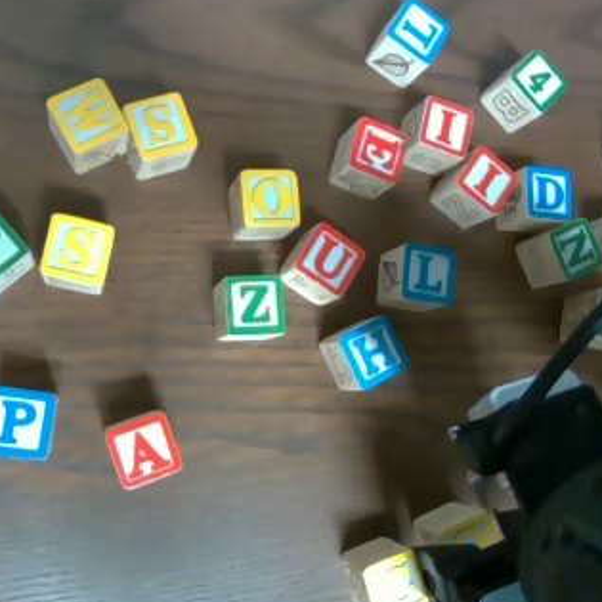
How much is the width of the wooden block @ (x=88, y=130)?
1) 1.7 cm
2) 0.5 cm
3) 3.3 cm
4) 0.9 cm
3
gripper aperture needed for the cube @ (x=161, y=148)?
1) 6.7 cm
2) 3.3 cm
2
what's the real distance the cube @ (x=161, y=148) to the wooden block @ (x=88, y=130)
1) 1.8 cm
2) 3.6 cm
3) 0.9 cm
2
